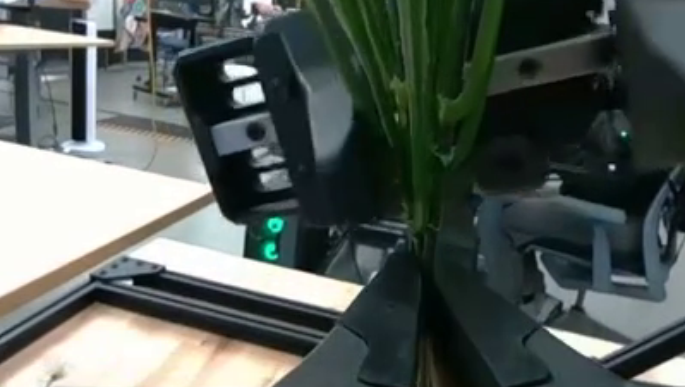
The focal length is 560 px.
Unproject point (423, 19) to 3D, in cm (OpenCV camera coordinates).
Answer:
(1.4, -3.1, 9.7)

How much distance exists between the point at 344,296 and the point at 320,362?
64.5 cm

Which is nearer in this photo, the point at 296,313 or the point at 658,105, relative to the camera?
the point at 658,105

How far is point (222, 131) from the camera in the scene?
17.5cm

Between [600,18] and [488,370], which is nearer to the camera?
[488,370]

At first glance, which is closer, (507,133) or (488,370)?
(488,370)

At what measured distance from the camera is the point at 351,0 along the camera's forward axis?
0.098 metres

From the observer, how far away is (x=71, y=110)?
3835 millimetres

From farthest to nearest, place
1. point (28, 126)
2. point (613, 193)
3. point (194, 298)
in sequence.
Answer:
point (28, 126)
point (613, 193)
point (194, 298)

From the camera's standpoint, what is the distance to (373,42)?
10.2cm

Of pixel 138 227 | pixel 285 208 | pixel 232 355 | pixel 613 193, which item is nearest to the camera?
pixel 285 208

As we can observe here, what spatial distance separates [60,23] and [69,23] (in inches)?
2.30

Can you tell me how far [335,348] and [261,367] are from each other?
1.698 feet

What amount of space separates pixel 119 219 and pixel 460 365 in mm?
877

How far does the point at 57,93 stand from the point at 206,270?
12.013 feet

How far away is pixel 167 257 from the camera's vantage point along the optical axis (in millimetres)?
757

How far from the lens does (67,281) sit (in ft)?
2.366

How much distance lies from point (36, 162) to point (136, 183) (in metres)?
0.223

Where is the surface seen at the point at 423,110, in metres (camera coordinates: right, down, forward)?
(0.015, -0.016, 0.105)

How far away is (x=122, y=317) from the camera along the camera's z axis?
2.015 ft

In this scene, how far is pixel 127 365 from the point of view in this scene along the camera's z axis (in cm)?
53.9

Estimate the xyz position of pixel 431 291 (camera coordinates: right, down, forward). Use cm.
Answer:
(1.4, 1.6, 8.9)

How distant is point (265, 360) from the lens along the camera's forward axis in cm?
57.0
